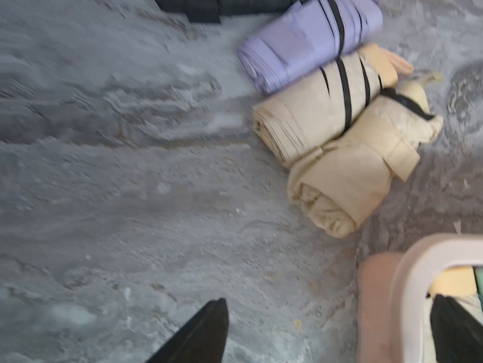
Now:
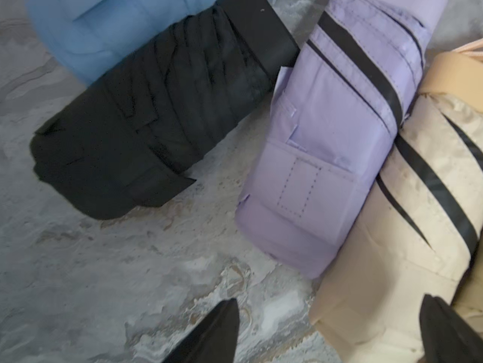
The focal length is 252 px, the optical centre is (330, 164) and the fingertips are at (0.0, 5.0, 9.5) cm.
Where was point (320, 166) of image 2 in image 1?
[299, 37]
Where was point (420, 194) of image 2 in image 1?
[336, 75]
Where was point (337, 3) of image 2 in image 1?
out of view
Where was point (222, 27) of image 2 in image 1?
out of view
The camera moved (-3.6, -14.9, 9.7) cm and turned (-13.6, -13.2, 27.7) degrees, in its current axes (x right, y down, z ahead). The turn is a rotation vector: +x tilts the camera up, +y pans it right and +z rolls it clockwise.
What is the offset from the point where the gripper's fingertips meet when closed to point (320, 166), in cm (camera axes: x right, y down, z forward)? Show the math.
In image 1: (299, 37)
Lens distortion: small, but non-square pixels can throw off triangulation
Depth ≈ 11.9 cm
Right of the camera = (x - centre x) * depth / focal length = (320 - 330) * 11.9 / 252 = -0.5 cm
Down from the camera = (y - centre y) * depth / focal length = (166 - 164) * 11.9 / 252 = 0.1 cm
From the fingertips = (right, down, depth) - fingertips = (-0.5, 0.1, 11.9) - (0.0, 5.0, 9.5) = (-0.5, -4.9, 2.4) cm
Between the fingers? no
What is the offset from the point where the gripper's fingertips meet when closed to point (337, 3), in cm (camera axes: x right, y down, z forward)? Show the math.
In image 1: out of view, so can't triangulate
Depth ≈ 13.2 cm
Right of the camera ≈ 0.4 cm
Down from the camera ≈ -7.9 cm
From the fingertips = (right, down, depth) - fingertips = (0.4, -7.9, 13.2) - (0.0, 5.0, 9.5) = (0.4, -12.9, 3.7) cm
Between the fingers? no
